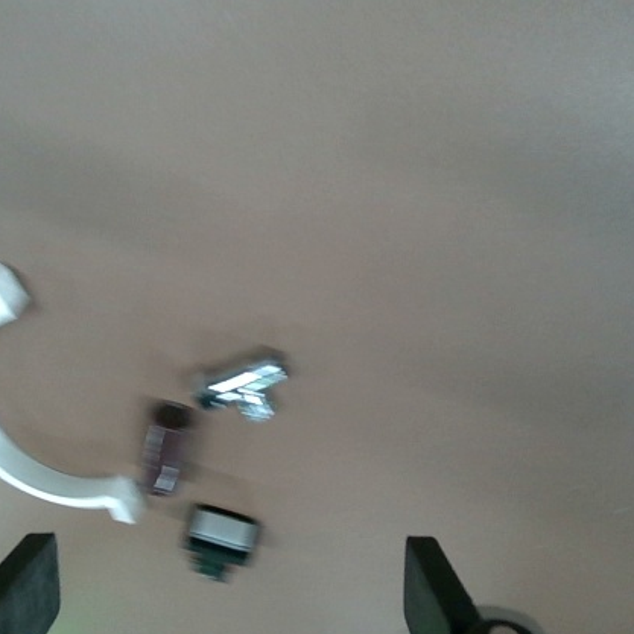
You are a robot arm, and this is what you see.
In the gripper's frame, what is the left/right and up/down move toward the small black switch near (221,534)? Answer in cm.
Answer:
left 2.4 cm, then down 9.6 cm
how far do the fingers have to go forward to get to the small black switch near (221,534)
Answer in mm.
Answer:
252 mm
